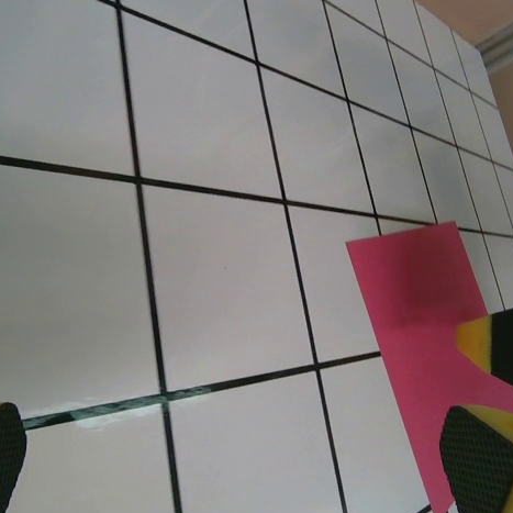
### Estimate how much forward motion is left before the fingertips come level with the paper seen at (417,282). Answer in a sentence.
Looking down the gripper's axis, the fingertips are behind the paper seen at (417,282) by 9.2in.

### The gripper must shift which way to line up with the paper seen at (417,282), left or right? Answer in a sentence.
In this image, the paper seen at (417,282) sits on the gripper's right.

